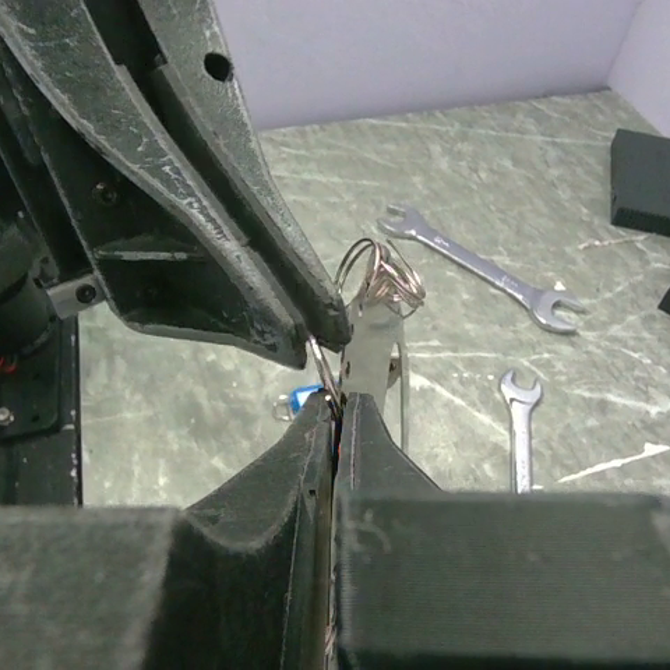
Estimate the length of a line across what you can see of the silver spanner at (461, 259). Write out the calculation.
True size ≈ 19.5 cm
Opposite edges: (384, 217), (555, 310)
Size in the image = sqrt((555 - 384)^2 + (310 - 217)^2) = 195 px
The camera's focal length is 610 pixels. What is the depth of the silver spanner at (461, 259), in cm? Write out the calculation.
Depth = focal length * true size / size in the image = 610 * 19.5 / 195 = 61.0 cm
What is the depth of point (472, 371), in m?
0.508
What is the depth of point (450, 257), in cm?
59.4
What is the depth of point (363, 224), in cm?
62.1
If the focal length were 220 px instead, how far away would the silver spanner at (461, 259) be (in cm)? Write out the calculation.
Depth = focal length * true size / size in the image = 220 * 19.5 / 195 = 22.0 cm
